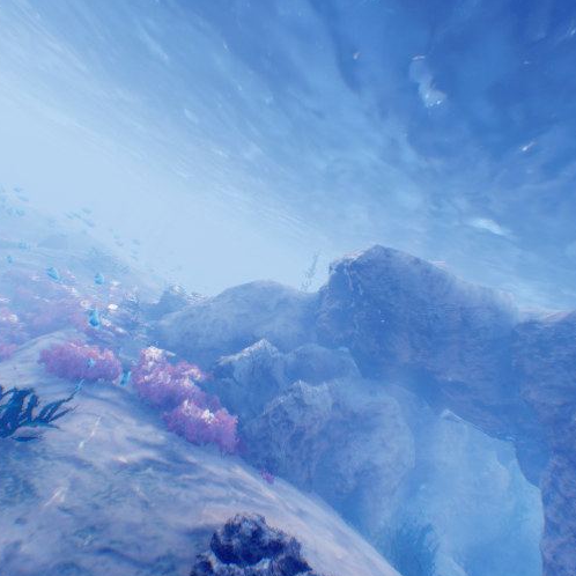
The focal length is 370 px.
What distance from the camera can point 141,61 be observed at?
1766 centimetres

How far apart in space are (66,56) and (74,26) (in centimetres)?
564

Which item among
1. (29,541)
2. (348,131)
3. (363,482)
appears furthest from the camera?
(348,131)

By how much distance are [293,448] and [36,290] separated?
1543 cm

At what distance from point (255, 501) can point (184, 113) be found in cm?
2112

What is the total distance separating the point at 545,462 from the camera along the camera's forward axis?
10.6 m

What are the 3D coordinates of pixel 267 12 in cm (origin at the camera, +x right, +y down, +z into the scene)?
(-58, -775, 1054)

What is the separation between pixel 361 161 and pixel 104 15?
1218 centimetres

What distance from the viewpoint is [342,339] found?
1249cm

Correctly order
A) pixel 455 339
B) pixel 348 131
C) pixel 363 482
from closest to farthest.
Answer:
pixel 455 339 → pixel 363 482 → pixel 348 131

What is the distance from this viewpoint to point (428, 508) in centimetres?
1472

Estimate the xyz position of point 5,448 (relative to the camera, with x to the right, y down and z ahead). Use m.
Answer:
(-4.48, 2.54, 5.71)

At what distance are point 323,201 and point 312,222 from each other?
681 cm

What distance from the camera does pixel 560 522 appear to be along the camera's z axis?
8212mm

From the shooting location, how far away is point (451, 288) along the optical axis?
34.7ft

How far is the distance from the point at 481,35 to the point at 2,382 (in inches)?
524

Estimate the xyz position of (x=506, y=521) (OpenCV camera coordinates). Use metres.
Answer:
(8.92, 9.57, 15.25)

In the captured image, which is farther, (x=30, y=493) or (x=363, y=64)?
(x=363, y=64)

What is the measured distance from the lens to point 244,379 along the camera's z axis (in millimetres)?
10848

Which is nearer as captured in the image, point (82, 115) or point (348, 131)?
point (348, 131)

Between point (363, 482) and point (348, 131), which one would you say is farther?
point (348, 131)

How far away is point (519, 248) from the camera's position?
16963mm

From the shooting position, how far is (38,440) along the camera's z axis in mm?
6158
